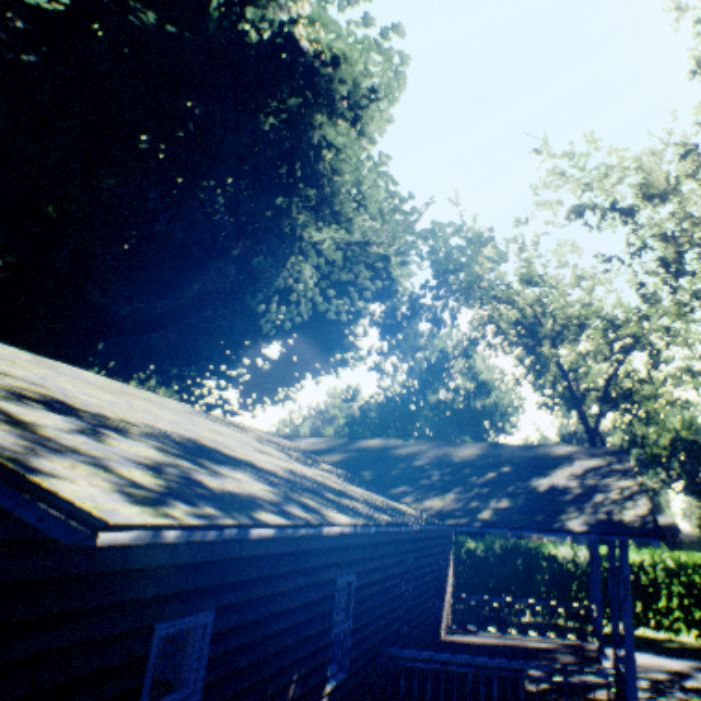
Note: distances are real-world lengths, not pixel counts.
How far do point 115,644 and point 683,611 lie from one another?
22.0m

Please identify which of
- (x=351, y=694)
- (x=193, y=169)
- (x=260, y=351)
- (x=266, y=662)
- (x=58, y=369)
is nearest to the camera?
(x=266, y=662)

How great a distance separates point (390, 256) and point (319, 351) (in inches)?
207

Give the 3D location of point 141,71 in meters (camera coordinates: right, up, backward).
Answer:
(-5.60, 7.69, -16.24)

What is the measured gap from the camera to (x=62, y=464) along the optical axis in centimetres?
401

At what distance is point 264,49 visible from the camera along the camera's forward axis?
57.3 ft

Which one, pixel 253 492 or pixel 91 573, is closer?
pixel 91 573

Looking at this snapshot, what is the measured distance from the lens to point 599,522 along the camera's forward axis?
11.9 meters

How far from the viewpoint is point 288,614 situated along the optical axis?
866cm

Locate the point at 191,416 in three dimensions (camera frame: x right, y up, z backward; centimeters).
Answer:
(-301, -119, -1246)

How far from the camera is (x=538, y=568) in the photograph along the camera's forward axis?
23959 millimetres

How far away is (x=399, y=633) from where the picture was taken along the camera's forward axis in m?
14.7

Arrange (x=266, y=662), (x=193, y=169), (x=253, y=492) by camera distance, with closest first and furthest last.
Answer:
1. (x=253, y=492)
2. (x=266, y=662)
3. (x=193, y=169)

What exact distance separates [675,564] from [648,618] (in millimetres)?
2145

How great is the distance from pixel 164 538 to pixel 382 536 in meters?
9.93

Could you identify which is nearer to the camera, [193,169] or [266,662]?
[266,662]

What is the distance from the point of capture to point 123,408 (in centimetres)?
858

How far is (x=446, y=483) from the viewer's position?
14.7 meters

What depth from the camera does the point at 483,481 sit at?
1466 cm

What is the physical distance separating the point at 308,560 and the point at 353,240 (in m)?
11.7

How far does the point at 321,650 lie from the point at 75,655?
222 inches

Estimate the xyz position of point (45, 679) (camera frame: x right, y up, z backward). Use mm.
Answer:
(-2057, -2226, -4772)

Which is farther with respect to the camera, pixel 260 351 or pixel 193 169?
pixel 260 351
